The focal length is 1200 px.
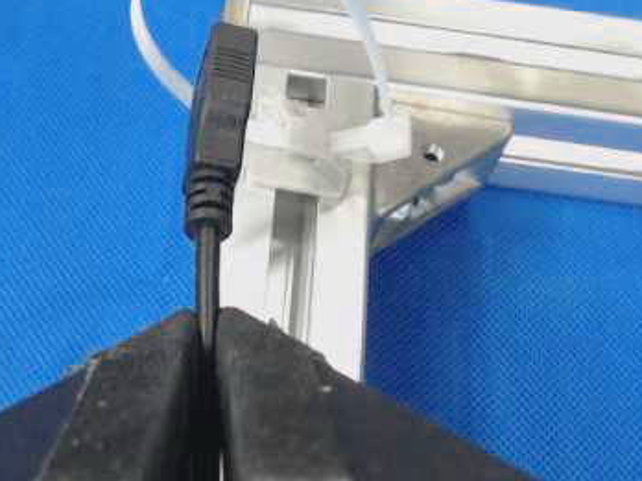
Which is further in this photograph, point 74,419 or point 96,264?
point 96,264

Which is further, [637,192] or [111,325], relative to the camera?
[637,192]

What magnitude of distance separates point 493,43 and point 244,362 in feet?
0.428

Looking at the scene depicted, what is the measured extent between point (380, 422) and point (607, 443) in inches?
5.19

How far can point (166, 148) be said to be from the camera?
252 mm

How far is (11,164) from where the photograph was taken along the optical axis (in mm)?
244

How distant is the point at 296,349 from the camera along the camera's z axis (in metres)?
0.135

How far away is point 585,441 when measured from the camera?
23.0 cm

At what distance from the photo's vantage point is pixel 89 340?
0.227 metres

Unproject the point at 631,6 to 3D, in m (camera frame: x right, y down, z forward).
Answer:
(0.072, -0.054, 0.290)

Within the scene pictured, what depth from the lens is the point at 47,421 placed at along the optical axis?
10.9cm

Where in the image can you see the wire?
(205,269)

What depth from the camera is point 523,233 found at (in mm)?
253

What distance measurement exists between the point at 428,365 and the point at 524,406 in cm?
2.0

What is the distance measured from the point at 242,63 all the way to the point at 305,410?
0.200 feet

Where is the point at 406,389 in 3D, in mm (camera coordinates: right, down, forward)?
(16, 29, 230)

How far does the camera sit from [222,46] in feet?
0.527
